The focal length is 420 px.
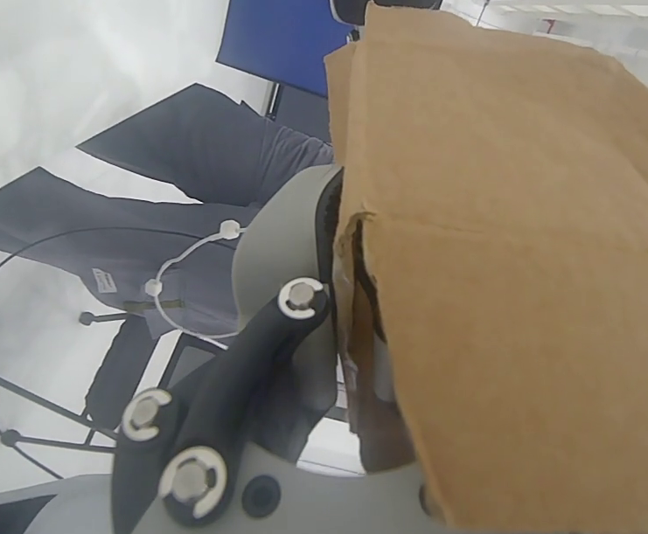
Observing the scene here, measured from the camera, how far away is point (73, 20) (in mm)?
241

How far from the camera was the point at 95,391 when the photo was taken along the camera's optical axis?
132.8 cm

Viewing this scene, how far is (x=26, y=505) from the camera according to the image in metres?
0.474

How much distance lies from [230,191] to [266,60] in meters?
0.310

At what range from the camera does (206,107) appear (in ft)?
2.823

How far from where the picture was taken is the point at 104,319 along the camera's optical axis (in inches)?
79.08

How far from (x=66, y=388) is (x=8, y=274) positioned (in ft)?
2.437

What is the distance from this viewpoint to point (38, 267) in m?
1.515

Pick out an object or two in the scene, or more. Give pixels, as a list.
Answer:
- carton (565, 287)

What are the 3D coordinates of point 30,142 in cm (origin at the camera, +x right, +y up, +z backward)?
(-17.9, 7.5, -25.3)

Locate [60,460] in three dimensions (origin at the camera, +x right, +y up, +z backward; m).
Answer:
(-1.044, -0.765, -1.795)

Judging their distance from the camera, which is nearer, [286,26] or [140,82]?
[140,82]

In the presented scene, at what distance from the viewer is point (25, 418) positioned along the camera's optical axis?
1.601 m

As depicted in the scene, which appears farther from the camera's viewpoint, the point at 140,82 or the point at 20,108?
the point at 140,82

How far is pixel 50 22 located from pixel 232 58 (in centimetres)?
47.2

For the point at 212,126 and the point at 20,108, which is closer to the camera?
the point at 20,108

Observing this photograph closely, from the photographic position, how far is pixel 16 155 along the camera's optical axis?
0.805 feet

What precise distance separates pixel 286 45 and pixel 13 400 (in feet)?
5.089
